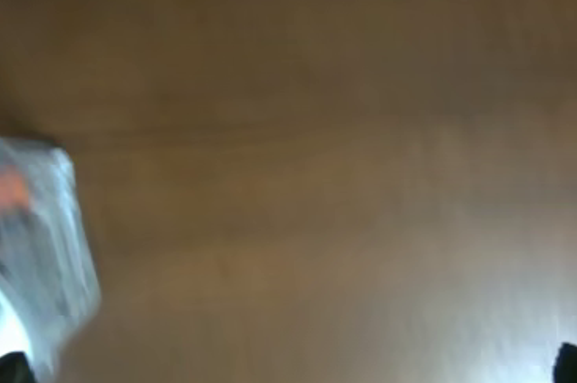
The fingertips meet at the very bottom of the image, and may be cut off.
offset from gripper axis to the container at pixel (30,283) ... 0.117 m left, then 0.068 m down
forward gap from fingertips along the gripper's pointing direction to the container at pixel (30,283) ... 0.130 m
